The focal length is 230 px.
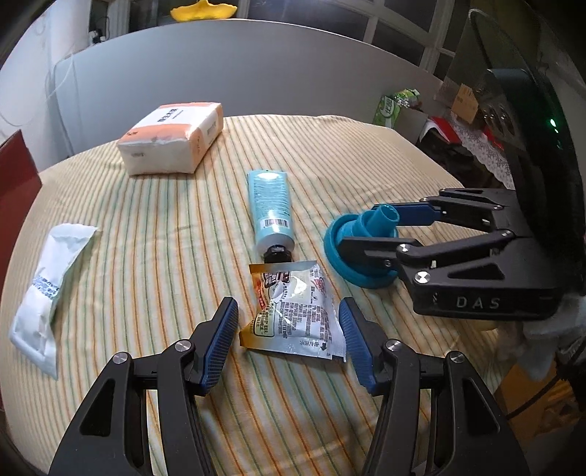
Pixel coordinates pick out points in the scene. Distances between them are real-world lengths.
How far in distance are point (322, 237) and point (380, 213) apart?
51mm

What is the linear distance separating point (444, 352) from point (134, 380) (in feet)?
0.60

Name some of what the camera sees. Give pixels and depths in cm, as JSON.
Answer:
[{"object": "pale blue squeeze tube", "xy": [273, 209], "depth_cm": 15.7}, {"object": "crinkled silver-and-orange foil snack sachet", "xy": [293, 315], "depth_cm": 10.9}]

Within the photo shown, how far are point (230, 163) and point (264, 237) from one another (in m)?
0.12

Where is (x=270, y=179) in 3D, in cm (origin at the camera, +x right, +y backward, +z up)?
(-1.7, -20.0, 5.9)

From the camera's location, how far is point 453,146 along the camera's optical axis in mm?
715

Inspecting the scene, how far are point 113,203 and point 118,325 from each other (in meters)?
0.12

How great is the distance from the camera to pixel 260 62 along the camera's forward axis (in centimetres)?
49.3

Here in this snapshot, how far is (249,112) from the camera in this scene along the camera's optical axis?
616mm

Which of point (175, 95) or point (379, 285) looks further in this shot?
point (175, 95)

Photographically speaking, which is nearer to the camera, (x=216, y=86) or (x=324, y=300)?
(x=324, y=300)

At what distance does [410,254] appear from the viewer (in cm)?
10.0

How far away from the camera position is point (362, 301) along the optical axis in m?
0.14

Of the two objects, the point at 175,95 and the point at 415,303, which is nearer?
the point at 415,303

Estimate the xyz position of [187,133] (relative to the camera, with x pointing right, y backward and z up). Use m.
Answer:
(-0.089, -0.167, 0.096)

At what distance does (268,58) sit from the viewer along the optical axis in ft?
1.61

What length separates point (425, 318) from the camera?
138 mm

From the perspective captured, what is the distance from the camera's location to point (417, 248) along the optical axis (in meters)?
0.10
